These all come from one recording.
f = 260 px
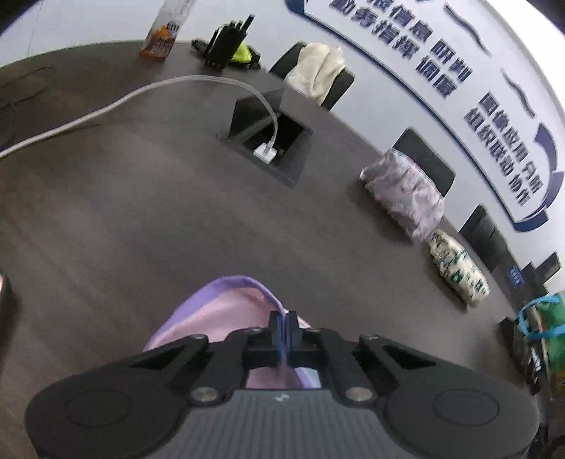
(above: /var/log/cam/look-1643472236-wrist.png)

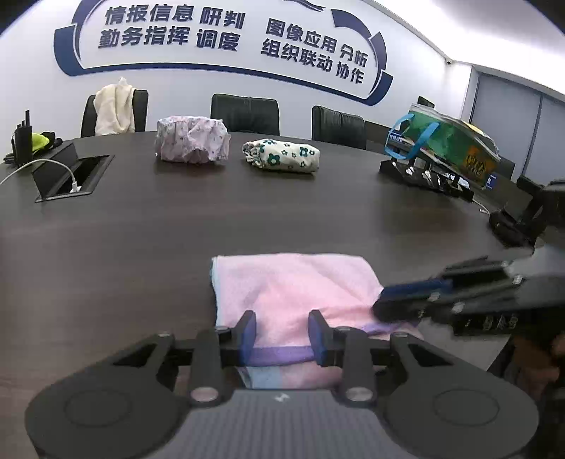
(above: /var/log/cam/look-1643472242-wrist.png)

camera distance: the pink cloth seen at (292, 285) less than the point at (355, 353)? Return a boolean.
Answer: False
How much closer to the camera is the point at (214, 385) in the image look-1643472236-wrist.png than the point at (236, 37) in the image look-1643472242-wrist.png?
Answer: 1893 millimeters.
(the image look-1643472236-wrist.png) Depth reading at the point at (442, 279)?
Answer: 475 millimeters.
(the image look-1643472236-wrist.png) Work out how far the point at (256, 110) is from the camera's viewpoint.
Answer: 355 millimeters.
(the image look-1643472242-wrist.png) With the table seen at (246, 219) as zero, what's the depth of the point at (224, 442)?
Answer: -309 millimeters.
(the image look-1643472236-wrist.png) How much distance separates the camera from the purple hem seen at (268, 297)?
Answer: 182 millimeters.
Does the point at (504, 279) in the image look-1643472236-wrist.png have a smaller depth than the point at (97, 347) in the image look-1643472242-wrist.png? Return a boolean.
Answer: False
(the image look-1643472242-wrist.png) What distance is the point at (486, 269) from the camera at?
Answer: 162 millimeters.
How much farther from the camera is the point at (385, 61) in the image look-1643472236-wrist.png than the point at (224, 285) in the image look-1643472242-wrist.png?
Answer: 1617 millimeters.
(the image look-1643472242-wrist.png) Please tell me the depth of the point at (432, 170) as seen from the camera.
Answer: 964 millimeters.
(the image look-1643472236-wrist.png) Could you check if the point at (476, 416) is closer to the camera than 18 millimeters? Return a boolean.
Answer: False
